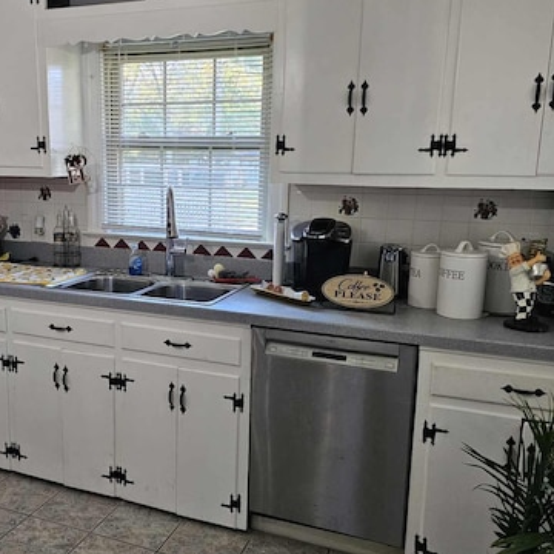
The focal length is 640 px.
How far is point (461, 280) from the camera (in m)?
2.369
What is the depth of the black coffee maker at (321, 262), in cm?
265.6
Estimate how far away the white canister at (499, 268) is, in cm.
244.1
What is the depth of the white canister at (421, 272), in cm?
251.0
